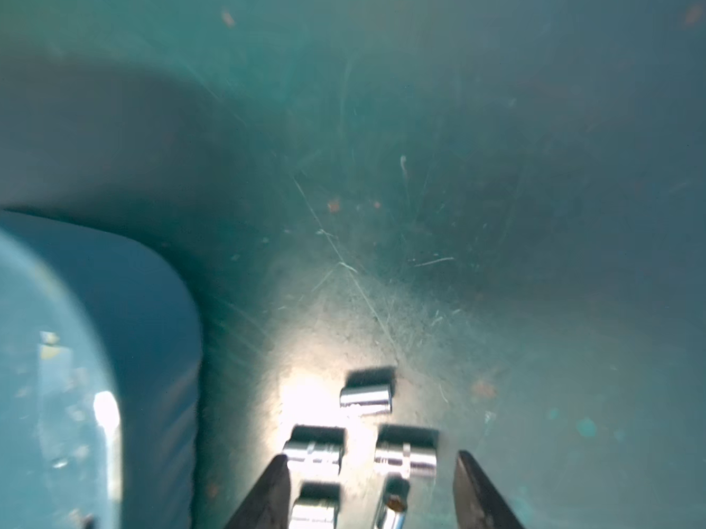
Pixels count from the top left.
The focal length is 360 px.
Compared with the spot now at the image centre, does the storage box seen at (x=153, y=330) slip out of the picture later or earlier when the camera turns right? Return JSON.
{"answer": "earlier"}
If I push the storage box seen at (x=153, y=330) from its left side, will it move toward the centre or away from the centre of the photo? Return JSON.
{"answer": "toward the centre"}
